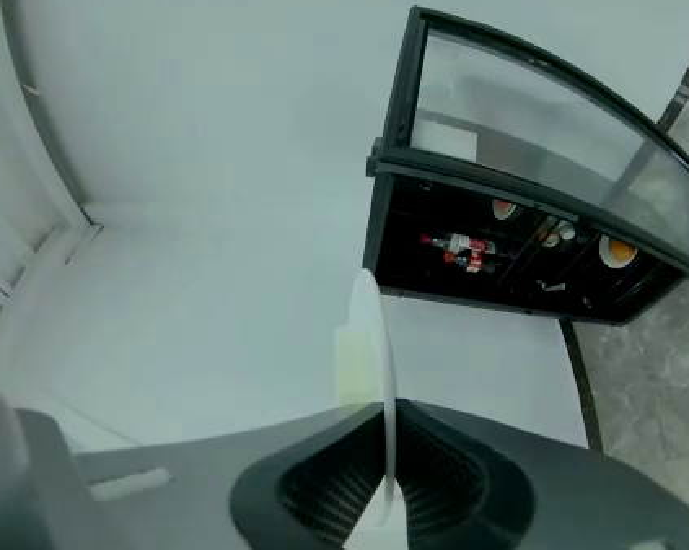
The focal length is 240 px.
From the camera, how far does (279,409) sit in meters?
0.695

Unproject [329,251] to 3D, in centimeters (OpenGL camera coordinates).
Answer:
(-6.5, 10.4, -109.1)

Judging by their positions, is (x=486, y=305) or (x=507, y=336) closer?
(x=486, y=305)

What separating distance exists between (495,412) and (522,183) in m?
0.757

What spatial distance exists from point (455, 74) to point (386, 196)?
0.272 m

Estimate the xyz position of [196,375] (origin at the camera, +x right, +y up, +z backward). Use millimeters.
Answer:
(-504, -322, -748)

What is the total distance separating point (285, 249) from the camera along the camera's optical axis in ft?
3.579

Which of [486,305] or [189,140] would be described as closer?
[486,305]

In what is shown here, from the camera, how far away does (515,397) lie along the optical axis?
0.684 metres

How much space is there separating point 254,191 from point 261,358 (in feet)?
2.069

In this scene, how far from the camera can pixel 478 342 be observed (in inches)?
32.54

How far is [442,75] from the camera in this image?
13.94 inches

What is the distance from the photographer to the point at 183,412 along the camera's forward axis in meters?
0.672

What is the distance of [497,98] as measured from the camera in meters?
0.361

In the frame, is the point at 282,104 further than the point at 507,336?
No

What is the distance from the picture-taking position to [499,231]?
0.694 meters

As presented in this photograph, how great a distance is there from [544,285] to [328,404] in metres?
0.787
